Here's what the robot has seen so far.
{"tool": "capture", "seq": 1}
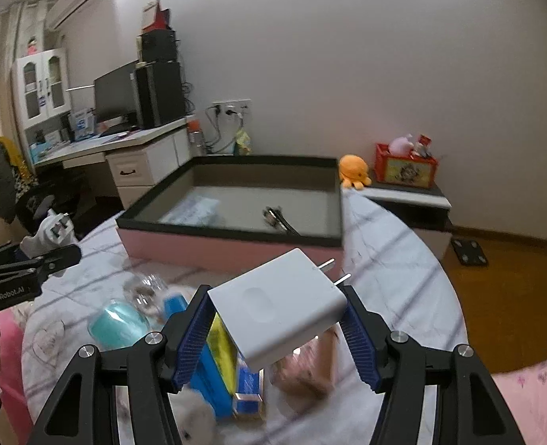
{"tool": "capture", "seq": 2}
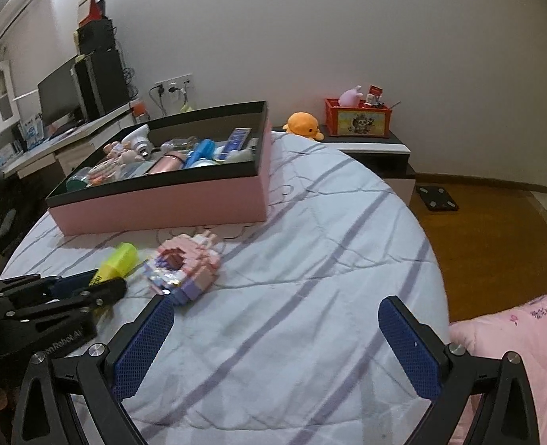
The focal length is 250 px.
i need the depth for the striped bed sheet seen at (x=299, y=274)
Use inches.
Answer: 6.6 in
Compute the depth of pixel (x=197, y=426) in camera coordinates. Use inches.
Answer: 3.6 in
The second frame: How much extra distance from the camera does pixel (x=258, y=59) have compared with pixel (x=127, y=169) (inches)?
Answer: 32.7 in
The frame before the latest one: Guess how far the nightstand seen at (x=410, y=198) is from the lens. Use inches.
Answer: 39.9 in
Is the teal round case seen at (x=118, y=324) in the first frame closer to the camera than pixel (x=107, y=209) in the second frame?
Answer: yes
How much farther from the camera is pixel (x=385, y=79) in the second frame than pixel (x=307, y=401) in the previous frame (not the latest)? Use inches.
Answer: 38.3 in
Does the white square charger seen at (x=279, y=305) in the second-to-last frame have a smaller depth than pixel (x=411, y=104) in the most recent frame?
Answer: yes
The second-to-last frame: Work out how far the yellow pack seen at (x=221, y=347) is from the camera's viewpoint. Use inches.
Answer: 7.0 in
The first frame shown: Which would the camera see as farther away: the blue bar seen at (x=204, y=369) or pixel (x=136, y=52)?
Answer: pixel (x=136, y=52)
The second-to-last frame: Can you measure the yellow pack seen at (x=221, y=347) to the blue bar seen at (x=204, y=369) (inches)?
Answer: 1.3 in
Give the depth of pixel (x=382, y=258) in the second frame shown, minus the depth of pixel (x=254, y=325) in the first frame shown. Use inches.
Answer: 3.2 in
